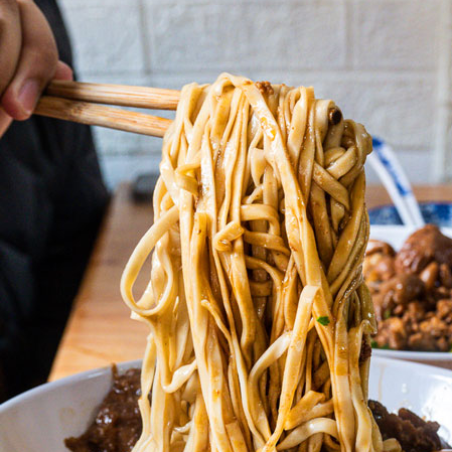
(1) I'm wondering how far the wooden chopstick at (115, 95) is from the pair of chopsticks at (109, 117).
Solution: About 1.2 centimetres
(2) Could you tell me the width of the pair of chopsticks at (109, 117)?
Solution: About 1.5 centimetres
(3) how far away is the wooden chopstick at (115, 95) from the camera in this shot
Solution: About 46.0 centimetres
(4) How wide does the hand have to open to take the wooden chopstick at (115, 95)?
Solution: About 0.7 centimetres
